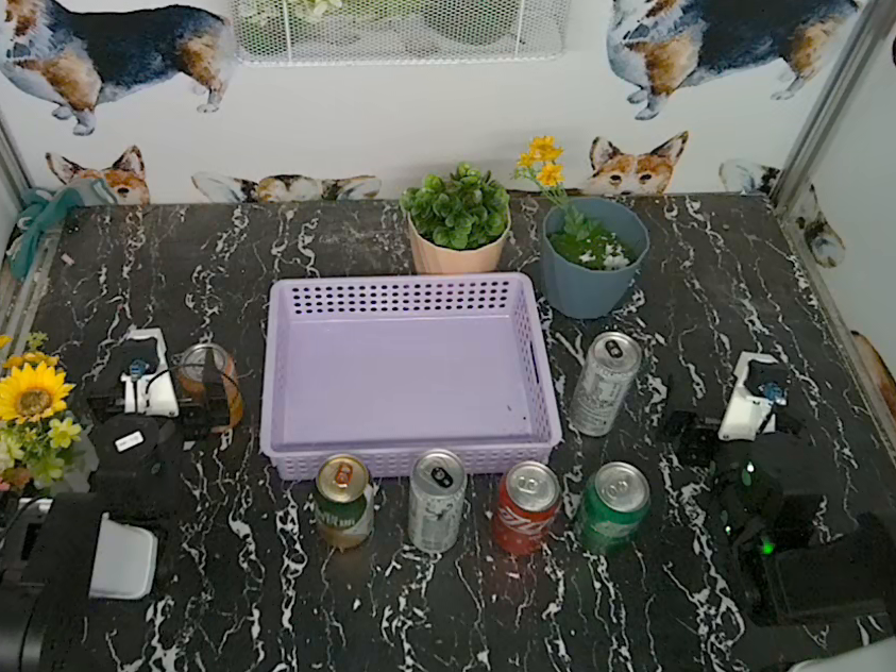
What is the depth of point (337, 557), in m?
0.896
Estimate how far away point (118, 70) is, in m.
1.091
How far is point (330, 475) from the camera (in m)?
0.833
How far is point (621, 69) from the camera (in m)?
1.107
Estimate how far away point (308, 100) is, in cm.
113.9
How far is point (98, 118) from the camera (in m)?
1.147
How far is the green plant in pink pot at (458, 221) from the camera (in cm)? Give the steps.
Actual span ≈ 13.8 cm
Edges: (407, 232), (509, 210)
Apparent span = √((509 - 407)² + (232 - 210)²) = 104 px
Focal length ≈ 790 px
Depth = focal length × actual span / apparent span = 790 × 13.8 / 104 = 104.8 cm
